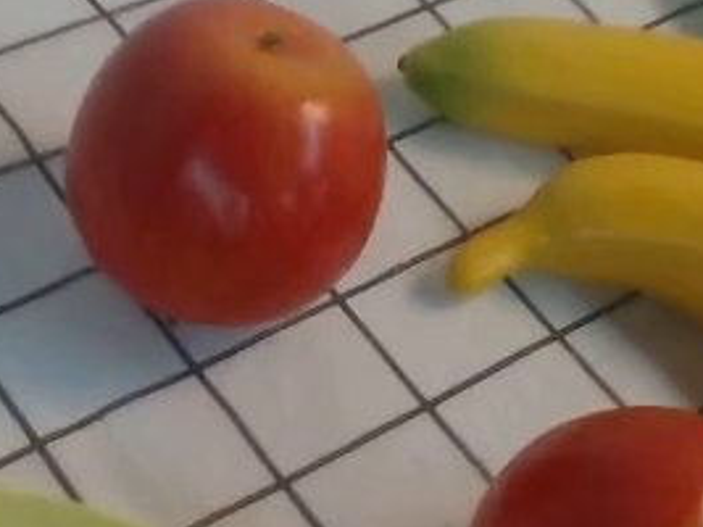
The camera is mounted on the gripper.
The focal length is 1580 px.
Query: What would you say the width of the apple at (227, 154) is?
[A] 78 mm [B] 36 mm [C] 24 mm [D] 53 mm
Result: A
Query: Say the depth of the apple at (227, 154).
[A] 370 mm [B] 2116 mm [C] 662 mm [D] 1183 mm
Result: A
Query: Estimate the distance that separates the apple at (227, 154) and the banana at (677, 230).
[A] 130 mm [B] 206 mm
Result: A
